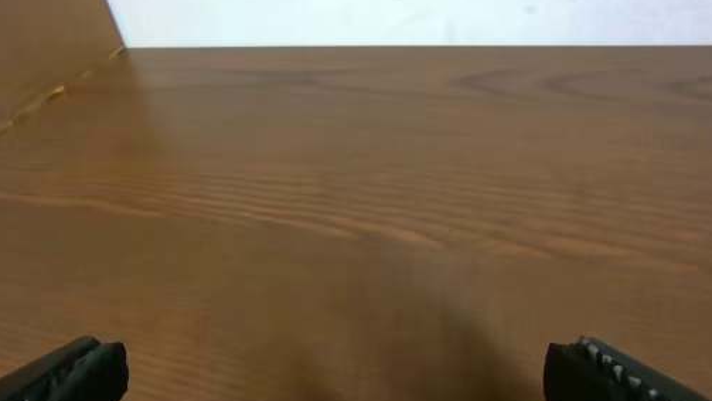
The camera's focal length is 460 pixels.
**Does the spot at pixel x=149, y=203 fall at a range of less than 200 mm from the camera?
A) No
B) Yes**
A) No

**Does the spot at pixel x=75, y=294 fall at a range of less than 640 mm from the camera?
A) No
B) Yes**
B) Yes

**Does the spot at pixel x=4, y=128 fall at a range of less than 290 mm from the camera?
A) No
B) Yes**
A) No

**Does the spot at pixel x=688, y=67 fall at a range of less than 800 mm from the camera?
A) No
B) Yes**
B) Yes

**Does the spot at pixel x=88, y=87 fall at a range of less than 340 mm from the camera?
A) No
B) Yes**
A) No

